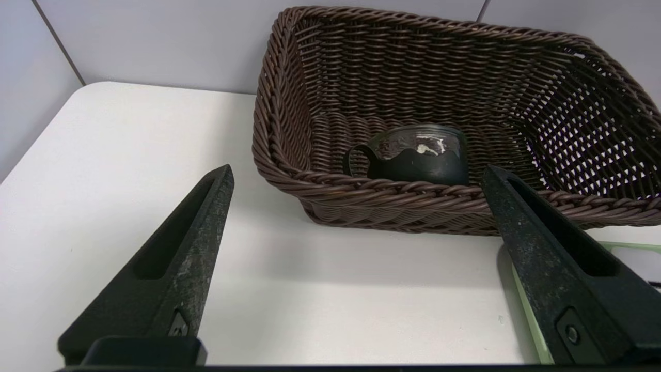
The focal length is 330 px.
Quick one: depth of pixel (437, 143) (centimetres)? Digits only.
23.0
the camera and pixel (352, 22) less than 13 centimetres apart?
No
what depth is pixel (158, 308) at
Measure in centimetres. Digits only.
6.5
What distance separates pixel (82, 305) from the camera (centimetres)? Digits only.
22.8
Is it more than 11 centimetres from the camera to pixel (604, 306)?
No
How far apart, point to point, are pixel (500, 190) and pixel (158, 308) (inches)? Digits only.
4.0
